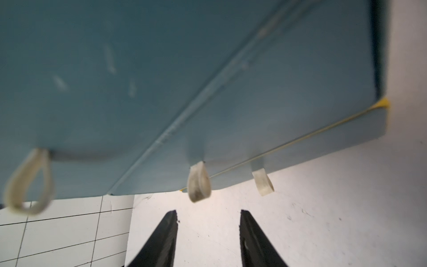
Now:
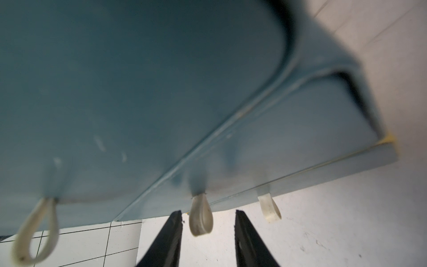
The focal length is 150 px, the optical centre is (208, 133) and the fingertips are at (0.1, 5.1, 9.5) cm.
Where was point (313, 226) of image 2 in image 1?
[299, 197]
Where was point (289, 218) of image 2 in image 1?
[278, 191]
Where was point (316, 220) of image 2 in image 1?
[303, 191]
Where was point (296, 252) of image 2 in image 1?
[283, 221]
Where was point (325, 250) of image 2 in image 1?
[309, 217]
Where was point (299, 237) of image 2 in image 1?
[286, 208]
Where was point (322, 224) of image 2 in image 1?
[308, 194]
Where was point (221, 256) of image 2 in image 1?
[212, 232]
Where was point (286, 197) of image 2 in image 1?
[277, 173]
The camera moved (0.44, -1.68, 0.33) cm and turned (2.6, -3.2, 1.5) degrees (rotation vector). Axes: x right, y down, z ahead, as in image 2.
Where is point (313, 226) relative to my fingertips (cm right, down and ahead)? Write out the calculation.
In image 1: (299, 197)
Lens distortion: small
Corrected for the turn = (299, 197) rotated by (-2.6, 3.2, -1.5) degrees = (315, 205)
Disparity in y = 205 − 226 = -21 px
Pixels from centre = 205 − 133 = 72 px
Depth = (focal length × move down − pixels from centre × move ahead) ÷ disparity = (150 × (-1.68) − 72 × 0.33) ÷ (-21) = (-252 − 23.76) ÷ (-21) = -275.76 ÷ (-21) = 13.1 cm
Right of the camera ≈ 9.3 cm
Down from the camera ≈ 7.6 cm
From the fingertips = (right, down, depth) − fingertips = (9.3, 7.6, 13.1) − (0.1, 5.1, 9.5) = (9.2, 2.5, 3.6) cm
Would closing now pinch that exact spot? no
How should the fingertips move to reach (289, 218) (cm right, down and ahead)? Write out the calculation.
In image 1: (278, 191)
Lens distortion: small, but non-square pixels can throw off triangulation
Depth ≈ 15.9 cm
Right of the camera ≈ 8.6 cm
Down from the camera ≈ 8.4 cm
From the fingertips = (right, down, depth) − fingertips = (8.6, 8.4, 15.9) − (0.1, 5.1, 9.5) = (8.5, 3.3, 6.4) cm
Would closing now pinch that exact spot? no
